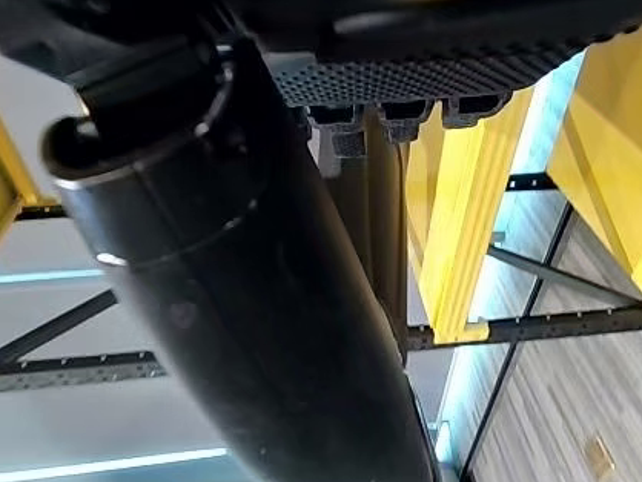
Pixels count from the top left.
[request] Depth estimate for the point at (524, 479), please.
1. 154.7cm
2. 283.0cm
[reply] 1. 154.7cm
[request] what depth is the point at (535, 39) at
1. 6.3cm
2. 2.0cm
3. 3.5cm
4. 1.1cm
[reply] 1. 6.3cm
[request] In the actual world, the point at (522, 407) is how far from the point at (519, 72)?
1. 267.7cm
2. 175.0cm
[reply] 2. 175.0cm
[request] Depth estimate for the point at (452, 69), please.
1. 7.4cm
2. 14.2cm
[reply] 1. 7.4cm
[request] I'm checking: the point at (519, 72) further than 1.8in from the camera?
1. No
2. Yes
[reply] 2. Yes
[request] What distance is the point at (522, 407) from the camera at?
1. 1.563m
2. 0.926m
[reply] 1. 1.563m
